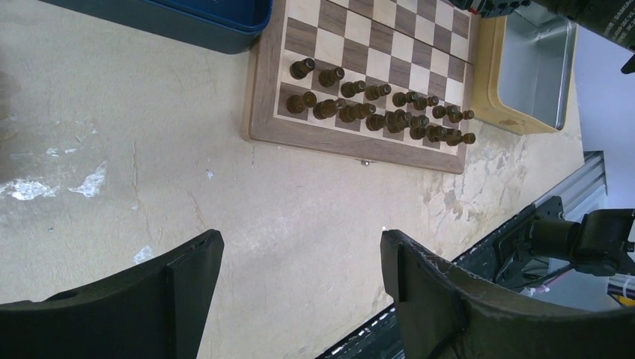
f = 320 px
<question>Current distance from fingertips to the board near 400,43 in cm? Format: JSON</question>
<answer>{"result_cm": 29.0}</answer>
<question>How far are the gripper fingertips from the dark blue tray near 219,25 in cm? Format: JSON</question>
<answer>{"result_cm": 17.8}</answer>
